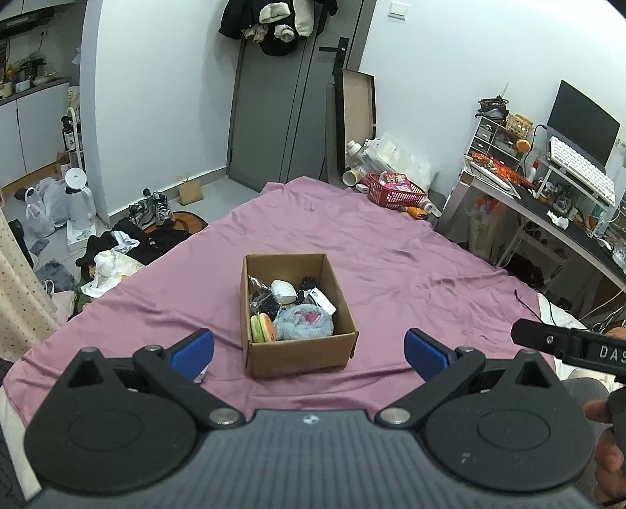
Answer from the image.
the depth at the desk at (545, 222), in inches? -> The image puts the desk at (545, 222) at a depth of 26.0 inches.
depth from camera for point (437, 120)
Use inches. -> Measured from the camera, point (437, 120) is 42.7 inches away.
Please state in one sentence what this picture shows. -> The picture shows a cluttered room in which an open cardboard box of assorted items rests on a bed, with a dark gripper with blue pads in the foreground.
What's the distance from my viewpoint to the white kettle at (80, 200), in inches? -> Seen from the camera, the white kettle at (80, 200) lies at a depth of 41.3 inches.
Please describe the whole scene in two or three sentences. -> A bed with a pinkish-purple cover occupies the middle of a cluttered room, and an open cardboard box of mixed items sits on top of it. A desk with a monitor and a white keyboard stands on the right, while bags, clothing and shoes lie on the floor to the left near a grey door. A dark gripper with two blue pads extends across the bottom of the view.
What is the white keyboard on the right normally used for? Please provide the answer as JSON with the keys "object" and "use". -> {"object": "white keyboard", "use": "typing text and entering commands into a computer"}
